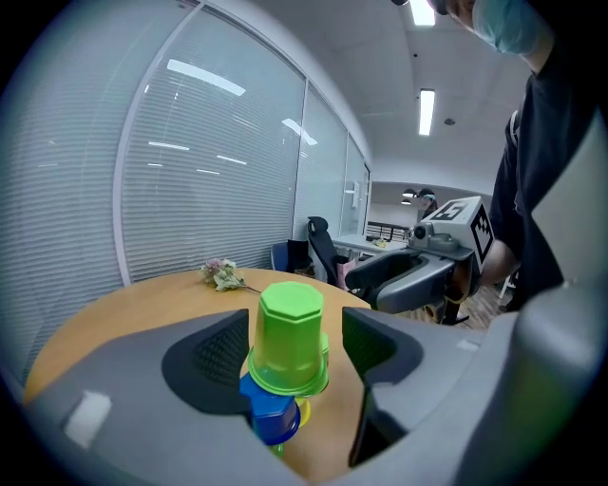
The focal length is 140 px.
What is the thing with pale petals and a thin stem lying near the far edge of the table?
It is a small bunch of flowers.
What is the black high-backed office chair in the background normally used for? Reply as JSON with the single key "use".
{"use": "sitting on"}
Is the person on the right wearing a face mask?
Yes, they are.
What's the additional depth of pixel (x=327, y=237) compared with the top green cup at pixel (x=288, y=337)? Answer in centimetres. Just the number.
136.2
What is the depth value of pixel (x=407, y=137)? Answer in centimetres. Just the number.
282.3
